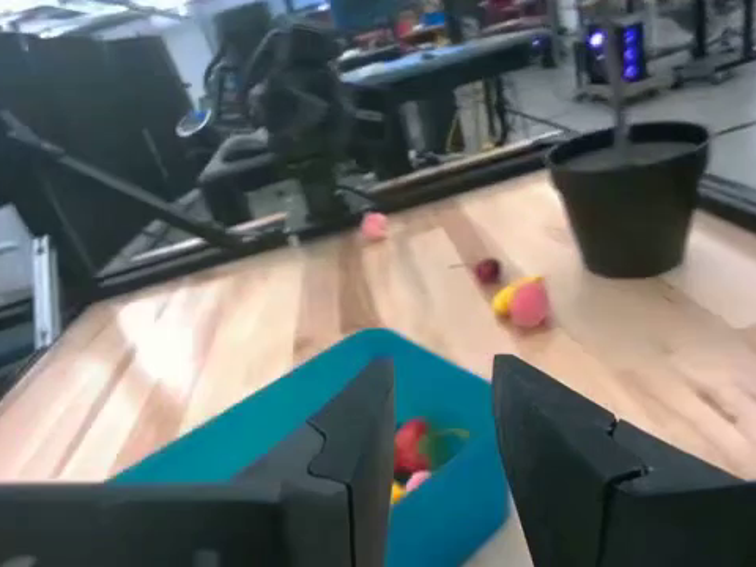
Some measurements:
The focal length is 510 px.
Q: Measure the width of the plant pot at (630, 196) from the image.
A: Approx. 0.097 meters.
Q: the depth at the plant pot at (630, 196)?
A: Approx. 0.371 meters.
